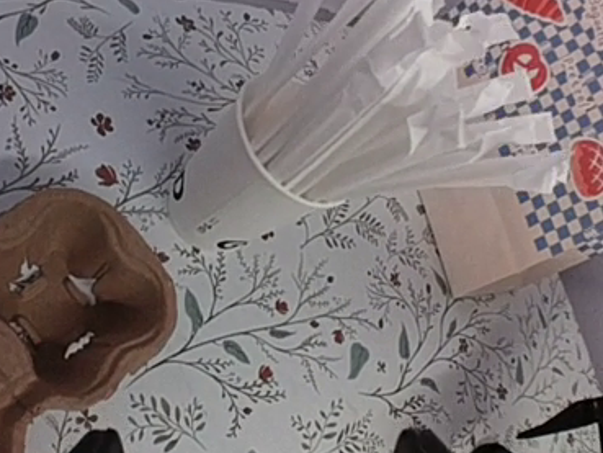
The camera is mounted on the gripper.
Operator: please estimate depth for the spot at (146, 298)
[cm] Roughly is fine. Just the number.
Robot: 29
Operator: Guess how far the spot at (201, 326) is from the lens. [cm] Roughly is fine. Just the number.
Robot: 35
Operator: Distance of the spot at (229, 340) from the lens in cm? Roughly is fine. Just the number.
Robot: 36
